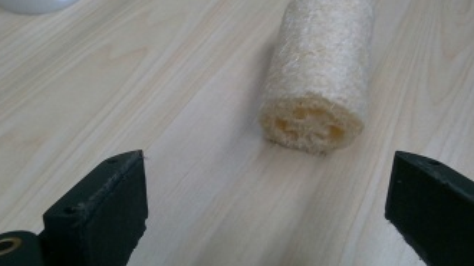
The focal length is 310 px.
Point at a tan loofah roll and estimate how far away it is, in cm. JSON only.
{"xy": [312, 115], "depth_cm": 13.3}
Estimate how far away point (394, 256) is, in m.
0.136
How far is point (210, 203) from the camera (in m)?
0.146
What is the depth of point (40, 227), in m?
0.138
